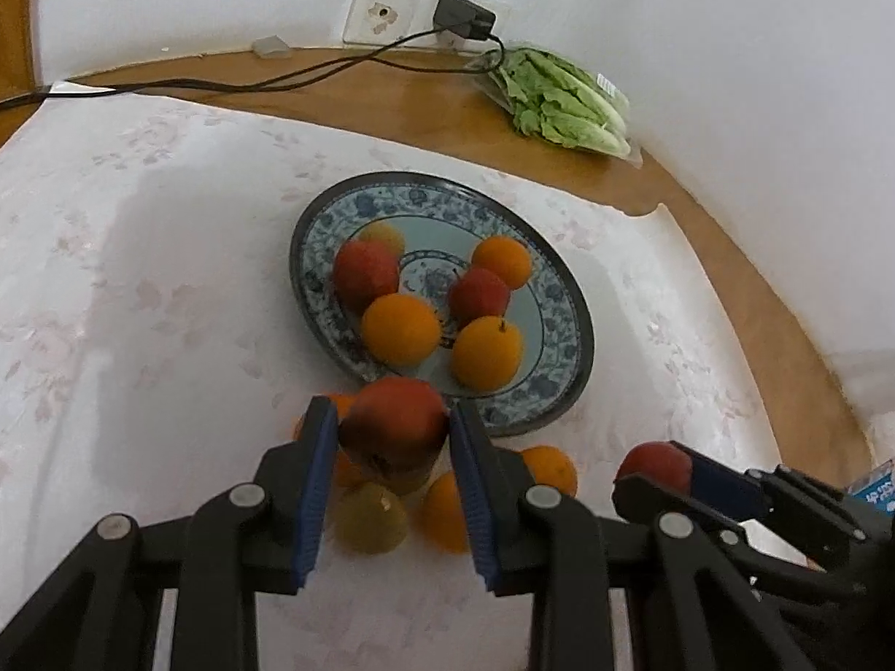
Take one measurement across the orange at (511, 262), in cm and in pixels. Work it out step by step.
Physical span ≈ 3.3 cm
Opposite edges: (480, 243), (529, 274)
Apparent span = √((529 - 480)² + (274 - 243)²) = 58 px
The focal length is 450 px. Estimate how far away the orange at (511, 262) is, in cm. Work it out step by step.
Depth = focal length · physical span / apparent span = 450 · 3.3 / 58 = 25.6 cm
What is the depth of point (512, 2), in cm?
53.7
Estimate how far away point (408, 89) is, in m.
0.429
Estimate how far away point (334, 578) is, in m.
0.142
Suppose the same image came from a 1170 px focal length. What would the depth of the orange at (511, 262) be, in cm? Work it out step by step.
Depth = focal length · physical span / apparent span = 1170 · 3.3 / 58 = 66.6 cm
